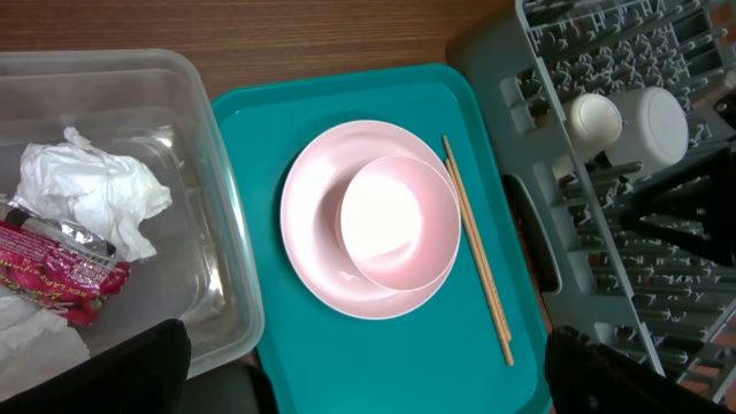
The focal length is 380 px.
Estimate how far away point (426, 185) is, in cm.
36.6
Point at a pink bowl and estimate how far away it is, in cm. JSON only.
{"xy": [399, 212], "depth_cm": 37.5}
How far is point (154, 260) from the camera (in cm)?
28.7
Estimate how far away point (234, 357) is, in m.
0.214
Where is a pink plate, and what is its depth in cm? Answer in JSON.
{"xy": [359, 142], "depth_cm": 36.1}
